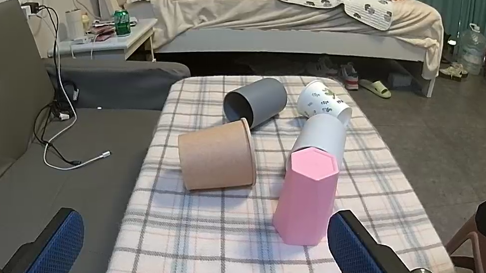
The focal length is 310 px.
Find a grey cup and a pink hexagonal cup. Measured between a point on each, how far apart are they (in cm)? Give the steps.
Grey cup: at (255, 103), depth ≈ 48.7 cm
Pink hexagonal cup: at (305, 197), depth ≈ 27.9 cm
Gap in the image plane ≈ 10.7 cm
Depth gap = 48.7 - 27.9 = 20.8 cm
Straight-line distance = sqrt(gap in the image plane^2 + depth gap^2) = sqrt(10.7^2 + 20.8^2) = 23.4 cm
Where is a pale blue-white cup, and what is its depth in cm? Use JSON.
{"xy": [320, 136], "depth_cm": 37.2}
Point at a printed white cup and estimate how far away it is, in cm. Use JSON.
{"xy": [325, 103], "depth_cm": 48.3}
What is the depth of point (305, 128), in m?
0.404
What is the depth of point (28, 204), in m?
0.641
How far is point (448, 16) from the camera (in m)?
2.599
